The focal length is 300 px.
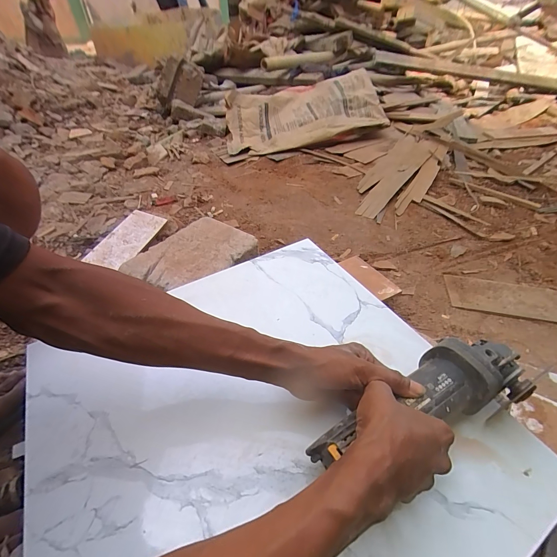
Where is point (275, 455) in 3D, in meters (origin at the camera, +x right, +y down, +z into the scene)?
(-0.003, 0.194, 0.324)

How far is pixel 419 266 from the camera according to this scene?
2.302ft

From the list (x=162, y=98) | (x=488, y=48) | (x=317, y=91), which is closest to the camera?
(x=317, y=91)

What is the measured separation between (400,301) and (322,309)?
0.788ft

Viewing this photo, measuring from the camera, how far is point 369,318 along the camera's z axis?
0.458 meters

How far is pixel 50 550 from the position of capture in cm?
27.2

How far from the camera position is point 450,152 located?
1107 millimetres

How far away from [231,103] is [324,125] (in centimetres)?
40.3

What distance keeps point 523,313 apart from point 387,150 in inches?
30.73

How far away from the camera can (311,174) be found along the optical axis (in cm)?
101.2

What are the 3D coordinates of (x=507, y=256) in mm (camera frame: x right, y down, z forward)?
(560, -54, 725)

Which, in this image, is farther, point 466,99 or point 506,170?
point 466,99

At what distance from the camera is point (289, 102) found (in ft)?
4.260

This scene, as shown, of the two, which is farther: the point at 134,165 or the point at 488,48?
the point at 488,48

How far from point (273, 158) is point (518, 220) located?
0.803m

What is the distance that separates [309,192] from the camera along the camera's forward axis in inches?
36.56

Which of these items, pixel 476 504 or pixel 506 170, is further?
pixel 506 170

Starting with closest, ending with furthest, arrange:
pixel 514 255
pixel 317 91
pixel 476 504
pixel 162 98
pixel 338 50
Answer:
pixel 476 504, pixel 514 255, pixel 317 91, pixel 162 98, pixel 338 50

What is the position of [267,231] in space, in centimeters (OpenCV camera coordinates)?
(-3.0, -12.9, 80.9)

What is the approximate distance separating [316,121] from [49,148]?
1070mm

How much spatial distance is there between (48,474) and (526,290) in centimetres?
87.1

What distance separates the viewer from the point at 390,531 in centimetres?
27.8

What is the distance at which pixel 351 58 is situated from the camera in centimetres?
163.1
